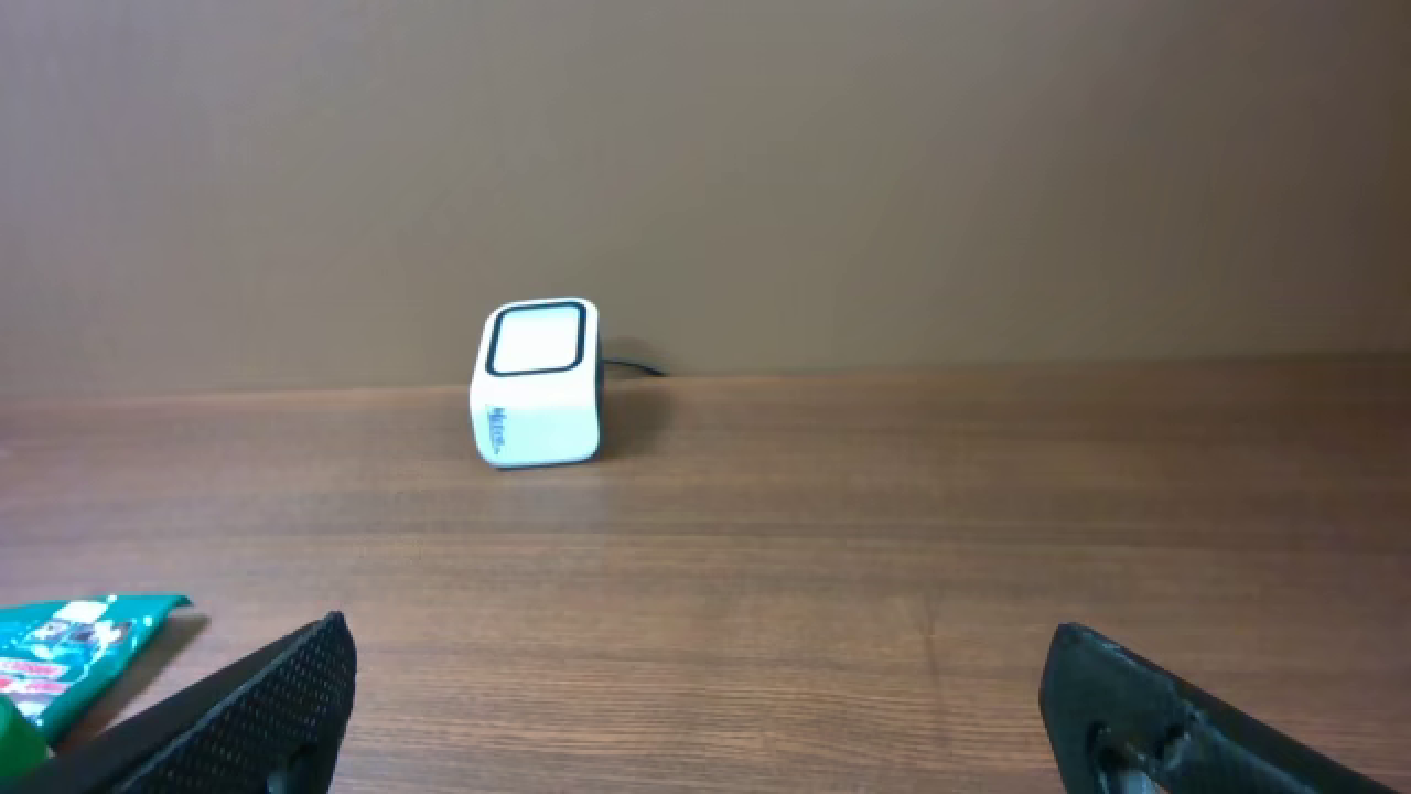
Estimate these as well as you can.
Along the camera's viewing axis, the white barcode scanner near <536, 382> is 50.5 cm out.
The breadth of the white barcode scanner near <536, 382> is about 9.4 cm.
